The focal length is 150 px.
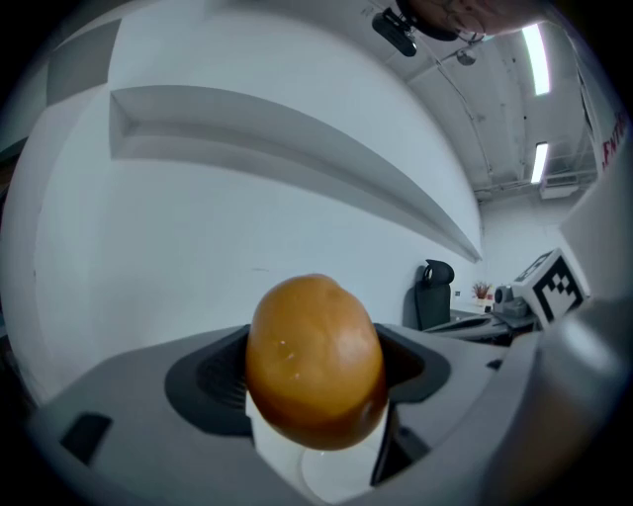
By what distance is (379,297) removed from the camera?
0.659 meters

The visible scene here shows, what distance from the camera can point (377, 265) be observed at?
64.9cm

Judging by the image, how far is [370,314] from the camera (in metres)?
0.631

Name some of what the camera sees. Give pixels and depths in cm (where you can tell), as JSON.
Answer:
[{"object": "white plate", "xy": [330, 476]}, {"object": "ledge", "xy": [298, 148], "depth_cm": 46.2}, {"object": "orange food", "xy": [314, 362]}]

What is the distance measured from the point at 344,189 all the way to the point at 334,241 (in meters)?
0.220

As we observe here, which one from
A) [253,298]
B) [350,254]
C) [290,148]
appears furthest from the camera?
[350,254]

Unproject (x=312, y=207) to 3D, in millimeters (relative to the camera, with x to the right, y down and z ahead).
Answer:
(-13, -156, 493)

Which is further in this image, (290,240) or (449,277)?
(449,277)

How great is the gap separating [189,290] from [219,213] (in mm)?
220

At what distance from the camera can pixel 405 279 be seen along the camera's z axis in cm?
77.2

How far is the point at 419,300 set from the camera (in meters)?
0.717

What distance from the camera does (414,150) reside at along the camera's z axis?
23.69 inches

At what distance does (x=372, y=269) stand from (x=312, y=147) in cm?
54.2

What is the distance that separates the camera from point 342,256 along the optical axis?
55.3cm

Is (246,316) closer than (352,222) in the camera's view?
Yes

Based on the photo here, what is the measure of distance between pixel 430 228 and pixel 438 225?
0.196m

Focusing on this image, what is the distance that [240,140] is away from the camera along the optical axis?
0.375 m

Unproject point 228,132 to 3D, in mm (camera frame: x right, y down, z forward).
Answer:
(-274, -379, 354)
